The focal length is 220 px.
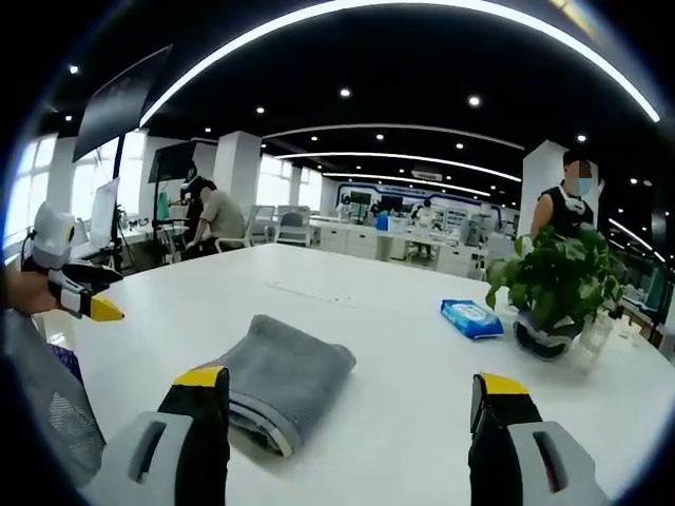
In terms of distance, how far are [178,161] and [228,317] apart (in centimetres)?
167.4

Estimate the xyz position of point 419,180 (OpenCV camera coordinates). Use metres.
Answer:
(1.744, -2.134, 4.888)

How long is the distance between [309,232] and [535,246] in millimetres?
2529

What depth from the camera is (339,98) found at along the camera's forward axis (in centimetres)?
248.0

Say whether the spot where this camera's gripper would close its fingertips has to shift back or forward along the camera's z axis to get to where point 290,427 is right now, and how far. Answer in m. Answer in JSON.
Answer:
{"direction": "forward", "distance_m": 0.036}

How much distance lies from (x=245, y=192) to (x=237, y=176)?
13.29 inches

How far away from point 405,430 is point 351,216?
503.7 cm

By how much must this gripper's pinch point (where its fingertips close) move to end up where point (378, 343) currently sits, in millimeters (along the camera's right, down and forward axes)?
(48, 86, 281)

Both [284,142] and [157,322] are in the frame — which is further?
[284,142]

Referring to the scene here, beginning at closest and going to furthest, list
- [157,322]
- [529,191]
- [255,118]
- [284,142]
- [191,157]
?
[157,322], [191,157], [529,191], [255,118], [284,142]

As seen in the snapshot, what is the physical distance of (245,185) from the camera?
343.2 cm

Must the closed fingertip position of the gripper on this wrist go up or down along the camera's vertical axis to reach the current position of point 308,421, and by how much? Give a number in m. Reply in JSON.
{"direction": "down", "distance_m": 0.098}

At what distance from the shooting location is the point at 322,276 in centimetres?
77.2

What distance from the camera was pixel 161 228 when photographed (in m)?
1.48

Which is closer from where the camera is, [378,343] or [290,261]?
[378,343]

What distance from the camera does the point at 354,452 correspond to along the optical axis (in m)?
0.18

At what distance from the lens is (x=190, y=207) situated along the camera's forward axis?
181.0 cm

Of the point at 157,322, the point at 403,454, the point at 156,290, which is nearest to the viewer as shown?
the point at 403,454

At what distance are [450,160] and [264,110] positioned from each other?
3.71 metres

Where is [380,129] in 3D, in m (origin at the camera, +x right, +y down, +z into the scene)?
(0.587, -2.473, 3.348)

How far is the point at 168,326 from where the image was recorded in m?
0.33

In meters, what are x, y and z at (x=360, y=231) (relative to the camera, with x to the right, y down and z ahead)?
(0.158, -0.448, 2.616)

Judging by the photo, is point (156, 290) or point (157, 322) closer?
point (157, 322)

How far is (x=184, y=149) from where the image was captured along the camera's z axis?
1235mm

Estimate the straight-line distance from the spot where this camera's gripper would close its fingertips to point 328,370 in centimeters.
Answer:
14.9

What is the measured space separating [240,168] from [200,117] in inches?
49.78

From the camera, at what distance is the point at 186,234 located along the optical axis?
1.82 meters
